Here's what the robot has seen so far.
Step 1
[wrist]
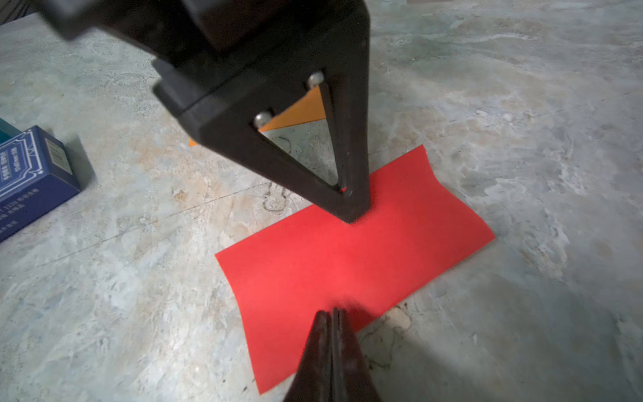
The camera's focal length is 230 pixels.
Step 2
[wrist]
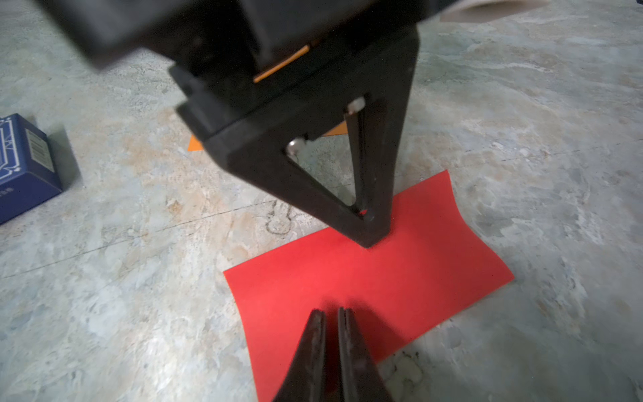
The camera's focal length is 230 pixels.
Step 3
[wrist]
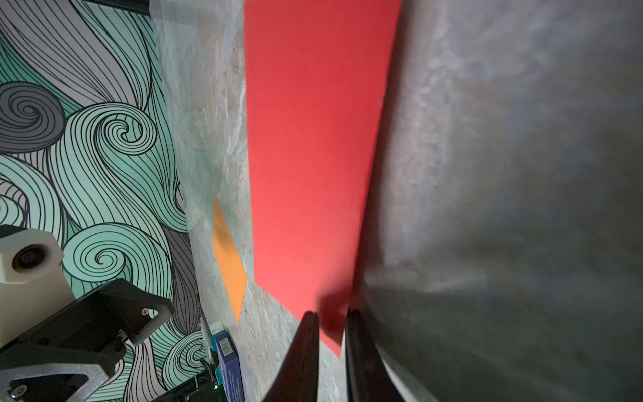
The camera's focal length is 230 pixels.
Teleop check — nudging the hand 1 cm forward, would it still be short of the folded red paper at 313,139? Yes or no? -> yes
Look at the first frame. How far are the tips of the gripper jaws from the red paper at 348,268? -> 2.5 cm
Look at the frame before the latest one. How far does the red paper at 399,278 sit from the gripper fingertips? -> 3.8 cm
